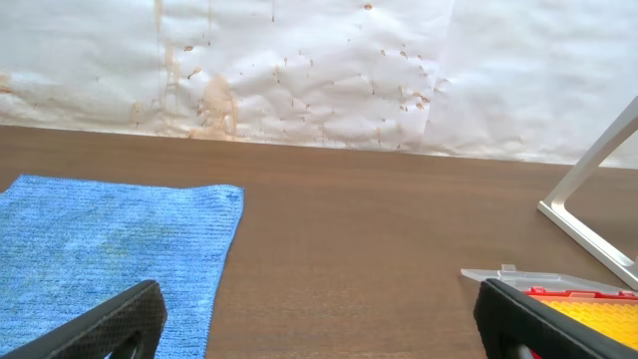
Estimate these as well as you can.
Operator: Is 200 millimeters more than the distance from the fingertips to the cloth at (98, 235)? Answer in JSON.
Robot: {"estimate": false}
